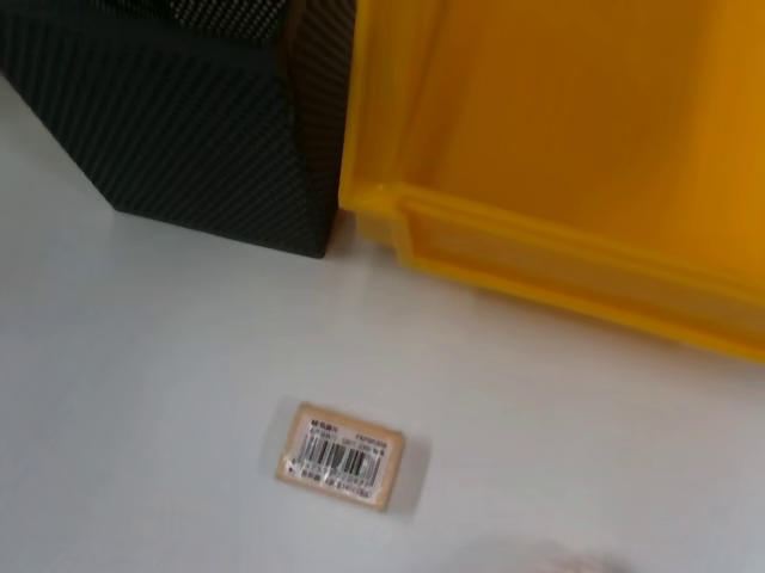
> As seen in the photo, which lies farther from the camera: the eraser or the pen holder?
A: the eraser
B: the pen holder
A
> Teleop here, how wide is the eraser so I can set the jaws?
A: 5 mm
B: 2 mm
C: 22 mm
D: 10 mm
C
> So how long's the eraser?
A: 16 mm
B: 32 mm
B
